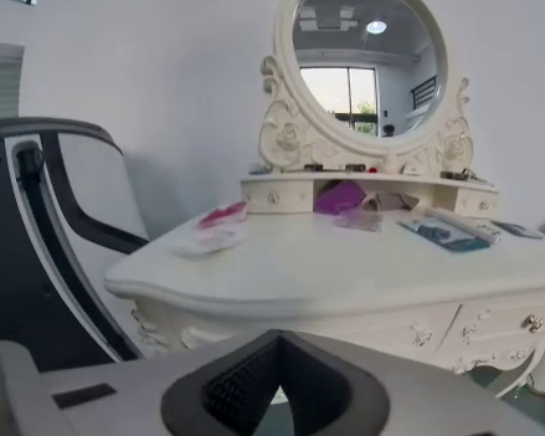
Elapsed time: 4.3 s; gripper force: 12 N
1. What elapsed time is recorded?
The recorded elapsed time is 4.3 s.
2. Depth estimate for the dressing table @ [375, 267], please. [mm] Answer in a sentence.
By my estimate, the dressing table @ [375, 267] is 191 millimeters from the camera.
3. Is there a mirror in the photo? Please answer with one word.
Yes
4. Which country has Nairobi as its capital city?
Nairobi is the capital city of Kenya.
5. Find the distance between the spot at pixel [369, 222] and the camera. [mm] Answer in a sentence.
From the lens, the spot at pixel [369, 222] is about 316 millimeters away.
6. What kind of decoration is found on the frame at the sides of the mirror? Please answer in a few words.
Carved, scroll-like ornamentation
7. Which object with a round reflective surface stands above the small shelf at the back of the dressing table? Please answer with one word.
Mirror
